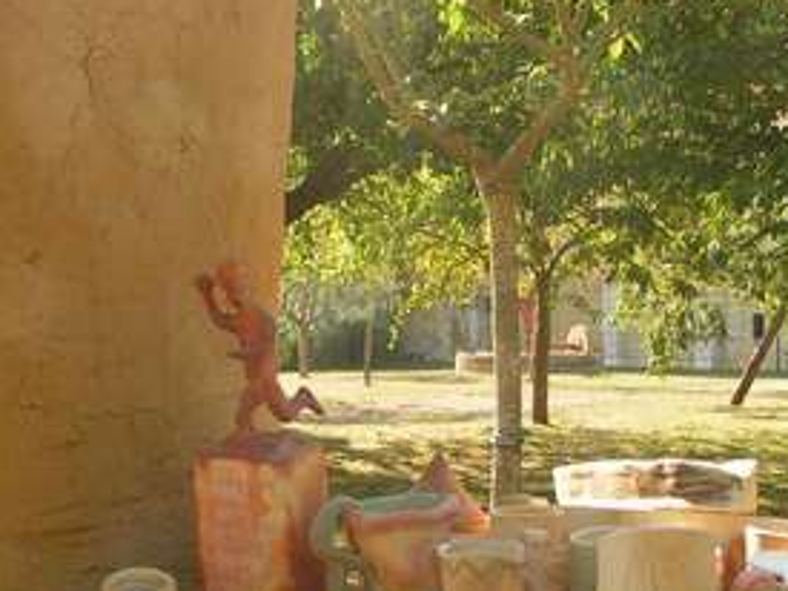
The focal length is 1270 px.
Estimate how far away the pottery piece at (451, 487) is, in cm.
324.8
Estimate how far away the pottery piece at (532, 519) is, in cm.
306.0
